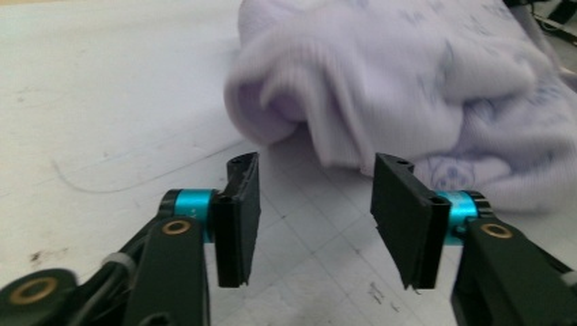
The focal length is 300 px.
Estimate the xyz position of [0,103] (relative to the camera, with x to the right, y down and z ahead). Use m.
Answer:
(-0.169, -0.035, 0.173)

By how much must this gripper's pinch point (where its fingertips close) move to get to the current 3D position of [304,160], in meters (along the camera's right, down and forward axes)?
(0.000, -0.009, 0.070)

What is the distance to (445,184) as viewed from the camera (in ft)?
0.532

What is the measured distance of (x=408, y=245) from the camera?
0.079 meters

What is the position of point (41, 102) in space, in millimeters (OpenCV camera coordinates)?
(-151, -37, 179)

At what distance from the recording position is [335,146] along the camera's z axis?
12.7 cm

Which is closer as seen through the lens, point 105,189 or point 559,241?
point 105,189

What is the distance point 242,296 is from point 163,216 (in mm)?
65

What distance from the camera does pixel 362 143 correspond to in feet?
0.422

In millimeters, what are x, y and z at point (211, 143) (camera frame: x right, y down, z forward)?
(-47, -12, 180)

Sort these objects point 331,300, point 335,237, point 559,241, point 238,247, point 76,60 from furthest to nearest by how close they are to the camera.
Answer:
1. point 76,60
2. point 559,241
3. point 335,237
4. point 331,300
5. point 238,247

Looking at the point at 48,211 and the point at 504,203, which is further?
the point at 504,203

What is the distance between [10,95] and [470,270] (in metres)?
0.247

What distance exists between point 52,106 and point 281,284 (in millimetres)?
172

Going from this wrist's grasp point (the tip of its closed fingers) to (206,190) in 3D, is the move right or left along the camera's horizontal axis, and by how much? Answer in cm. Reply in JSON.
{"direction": "left", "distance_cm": 3.3}

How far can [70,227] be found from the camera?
0.433 ft

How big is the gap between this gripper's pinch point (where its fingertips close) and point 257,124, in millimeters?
47

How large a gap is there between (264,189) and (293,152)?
0.035 meters

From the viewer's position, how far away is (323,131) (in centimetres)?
12.0

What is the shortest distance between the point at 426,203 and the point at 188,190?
6.3 centimetres

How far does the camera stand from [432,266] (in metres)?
0.073

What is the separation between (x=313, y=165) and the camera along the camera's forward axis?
0.183 m

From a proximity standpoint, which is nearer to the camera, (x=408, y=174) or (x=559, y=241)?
(x=408, y=174)

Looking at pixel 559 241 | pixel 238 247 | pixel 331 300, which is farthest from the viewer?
pixel 559 241

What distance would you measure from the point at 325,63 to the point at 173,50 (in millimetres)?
179

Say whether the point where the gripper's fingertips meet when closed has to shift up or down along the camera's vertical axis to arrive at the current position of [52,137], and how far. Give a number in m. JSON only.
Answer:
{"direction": "up", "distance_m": 0.021}

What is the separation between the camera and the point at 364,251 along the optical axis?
0.149 m
